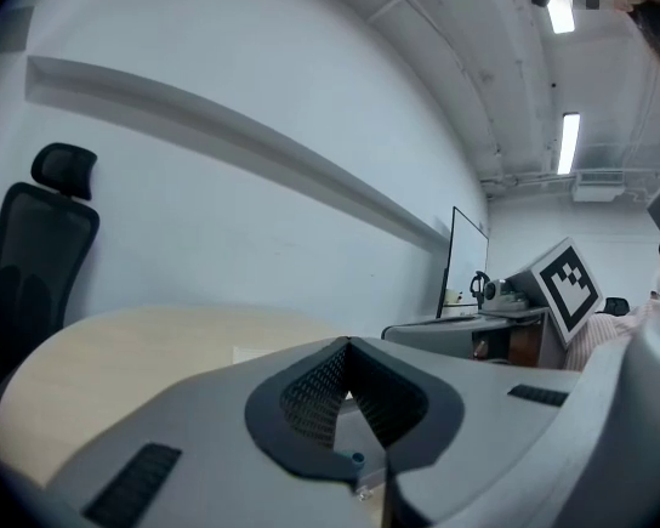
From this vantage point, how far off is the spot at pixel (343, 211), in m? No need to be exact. ~1.06 meters.
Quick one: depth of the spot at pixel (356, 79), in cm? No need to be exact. ~82 centimeters.
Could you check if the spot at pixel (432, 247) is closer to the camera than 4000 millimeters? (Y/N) Y.
